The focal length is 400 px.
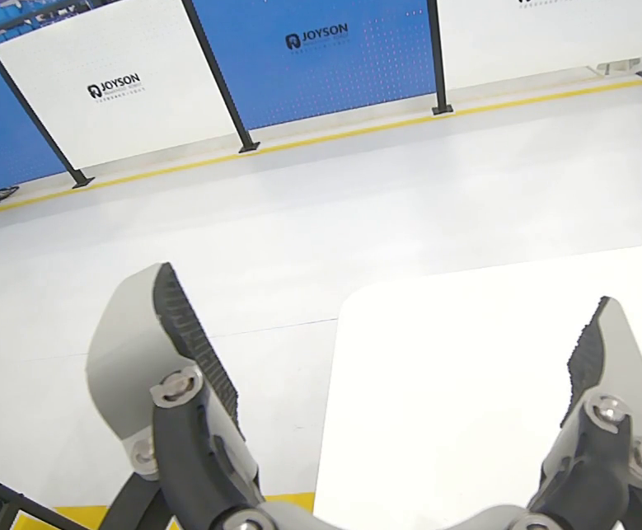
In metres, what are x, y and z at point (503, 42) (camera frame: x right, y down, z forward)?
(1.162, -1.447, 2.415)

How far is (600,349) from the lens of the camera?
0.094 meters

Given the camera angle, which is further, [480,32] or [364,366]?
[480,32]

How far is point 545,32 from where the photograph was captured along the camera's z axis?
2335 mm

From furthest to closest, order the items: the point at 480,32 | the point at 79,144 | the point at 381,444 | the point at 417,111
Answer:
the point at 79,144 > the point at 417,111 > the point at 480,32 > the point at 381,444

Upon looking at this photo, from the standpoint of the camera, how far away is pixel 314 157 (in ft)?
8.512

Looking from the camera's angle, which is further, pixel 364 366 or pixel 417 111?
pixel 417 111

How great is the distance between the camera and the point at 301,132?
2.942 metres

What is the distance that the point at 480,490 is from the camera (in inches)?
11.43

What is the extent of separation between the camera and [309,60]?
104.68 inches

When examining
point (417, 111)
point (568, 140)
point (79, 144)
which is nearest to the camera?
point (568, 140)

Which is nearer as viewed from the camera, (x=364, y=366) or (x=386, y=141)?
(x=364, y=366)

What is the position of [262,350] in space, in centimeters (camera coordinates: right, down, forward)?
(-20.9, 31.1, 146.8)

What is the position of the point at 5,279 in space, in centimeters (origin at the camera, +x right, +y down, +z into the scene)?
(-176.8, 8.4, 243.8)

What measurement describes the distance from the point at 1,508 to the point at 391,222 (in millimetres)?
1581

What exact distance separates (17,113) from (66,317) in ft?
6.533

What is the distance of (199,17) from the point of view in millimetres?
2582

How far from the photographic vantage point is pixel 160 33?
267.9 centimetres

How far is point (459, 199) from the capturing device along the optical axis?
184.9 cm

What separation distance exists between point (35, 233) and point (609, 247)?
3299mm

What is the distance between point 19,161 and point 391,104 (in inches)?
113.87

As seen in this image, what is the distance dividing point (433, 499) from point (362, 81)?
2.804 meters

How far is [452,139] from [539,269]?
6.779ft
